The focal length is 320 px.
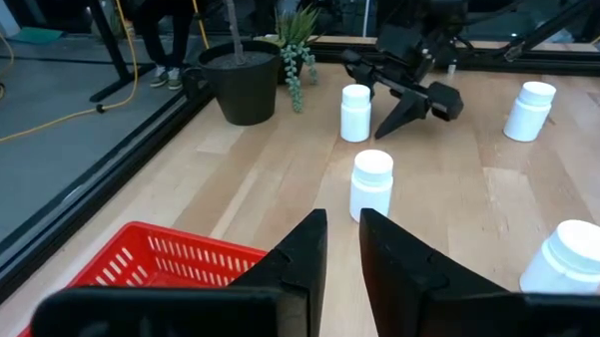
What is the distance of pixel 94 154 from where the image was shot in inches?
76.14

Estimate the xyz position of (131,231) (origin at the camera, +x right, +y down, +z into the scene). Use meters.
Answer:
(-0.140, 0.053, 0.270)

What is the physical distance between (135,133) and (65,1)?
252.0 cm

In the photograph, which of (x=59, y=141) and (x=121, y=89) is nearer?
(x=59, y=141)

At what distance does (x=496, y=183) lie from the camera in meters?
0.361

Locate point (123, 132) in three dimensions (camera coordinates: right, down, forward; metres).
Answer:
(-1.146, -0.237, 2.101)

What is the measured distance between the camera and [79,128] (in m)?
2.180

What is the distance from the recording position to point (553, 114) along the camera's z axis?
467mm

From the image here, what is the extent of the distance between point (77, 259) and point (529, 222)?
446 millimetres

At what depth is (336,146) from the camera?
1.431ft

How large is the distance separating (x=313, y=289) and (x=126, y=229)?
0.249 m

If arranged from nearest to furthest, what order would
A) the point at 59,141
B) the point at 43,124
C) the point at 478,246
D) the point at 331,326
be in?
the point at 331,326 → the point at 478,246 → the point at 59,141 → the point at 43,124

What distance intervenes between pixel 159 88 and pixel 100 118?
50.9 cm

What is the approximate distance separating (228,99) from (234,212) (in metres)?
0.184

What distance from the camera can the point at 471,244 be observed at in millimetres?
299

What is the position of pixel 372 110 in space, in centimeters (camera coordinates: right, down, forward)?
(11.4, -9.2, 50.5)

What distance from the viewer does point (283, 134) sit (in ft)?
1.538

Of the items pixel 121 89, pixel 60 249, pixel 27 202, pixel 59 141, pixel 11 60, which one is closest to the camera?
pixel 60 249

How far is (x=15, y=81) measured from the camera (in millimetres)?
2891

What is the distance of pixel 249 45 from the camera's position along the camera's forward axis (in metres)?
0.506

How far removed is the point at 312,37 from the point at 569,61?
1.662ft

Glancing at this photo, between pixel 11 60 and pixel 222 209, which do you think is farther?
pixel 11 60

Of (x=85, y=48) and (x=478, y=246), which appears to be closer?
(x=478, y=246)
